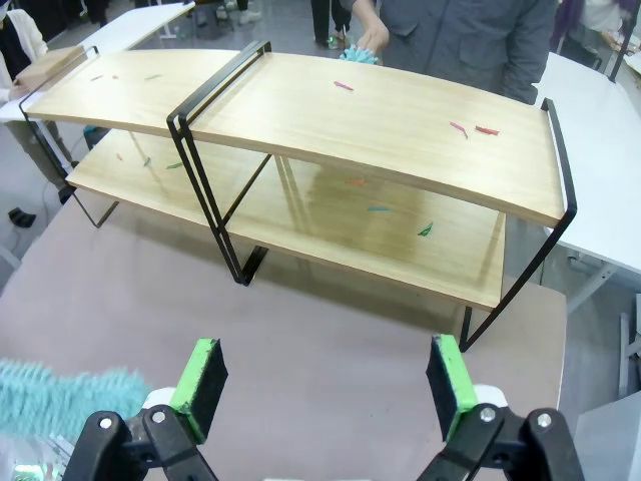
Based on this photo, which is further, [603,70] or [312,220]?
[603,70]

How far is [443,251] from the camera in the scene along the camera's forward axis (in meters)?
0.479

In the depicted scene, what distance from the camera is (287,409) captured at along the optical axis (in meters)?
0.520

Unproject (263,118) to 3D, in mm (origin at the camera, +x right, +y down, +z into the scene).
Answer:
(-61, -139, 369)

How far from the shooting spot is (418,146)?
33.6cm

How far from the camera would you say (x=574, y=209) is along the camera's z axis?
10.38 inches

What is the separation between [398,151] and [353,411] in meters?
0.388

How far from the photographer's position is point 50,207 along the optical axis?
5.433 ft

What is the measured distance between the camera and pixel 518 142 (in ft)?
1.119

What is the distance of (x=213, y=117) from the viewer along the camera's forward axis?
1.227 ft

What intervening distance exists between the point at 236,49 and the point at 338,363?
12.209 ft

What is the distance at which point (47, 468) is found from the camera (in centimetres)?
53.4

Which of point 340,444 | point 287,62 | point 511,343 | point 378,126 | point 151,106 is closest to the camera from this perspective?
point 378,126

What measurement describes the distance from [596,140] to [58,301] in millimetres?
1500

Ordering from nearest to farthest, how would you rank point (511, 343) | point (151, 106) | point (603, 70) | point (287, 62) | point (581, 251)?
point (151, 106) < point (287, 62) < point (511, 343) < point (581, 251) < point (603, 70)

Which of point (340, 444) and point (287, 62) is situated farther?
point (340, 444)

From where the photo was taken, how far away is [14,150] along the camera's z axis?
205.6 centimetres

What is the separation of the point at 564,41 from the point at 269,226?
296.1 centimetres

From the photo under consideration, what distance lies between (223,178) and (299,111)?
0.822 feet

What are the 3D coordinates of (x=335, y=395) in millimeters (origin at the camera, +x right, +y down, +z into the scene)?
(22, 228, 530)

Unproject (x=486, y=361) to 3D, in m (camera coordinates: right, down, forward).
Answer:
(0.277, 0.190, 0.544)

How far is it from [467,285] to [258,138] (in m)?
0.316

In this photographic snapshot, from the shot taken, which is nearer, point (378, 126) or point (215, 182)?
point (378, 126)
